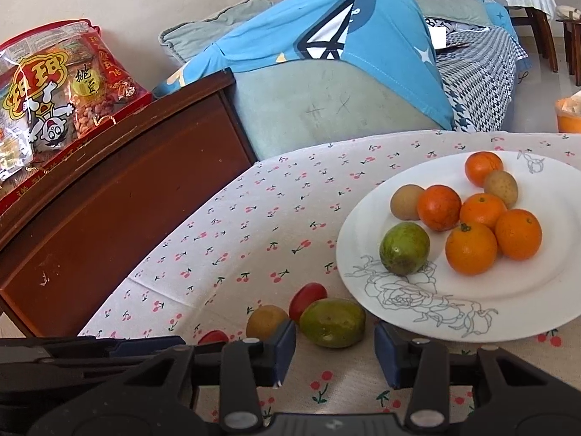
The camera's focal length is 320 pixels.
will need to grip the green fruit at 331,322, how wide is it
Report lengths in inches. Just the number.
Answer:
1.4
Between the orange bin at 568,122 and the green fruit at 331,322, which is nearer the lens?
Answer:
green fruit
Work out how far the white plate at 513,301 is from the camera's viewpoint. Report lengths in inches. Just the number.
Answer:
5.6
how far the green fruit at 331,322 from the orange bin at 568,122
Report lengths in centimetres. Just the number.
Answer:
69.9
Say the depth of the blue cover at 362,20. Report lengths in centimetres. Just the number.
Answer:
28.7
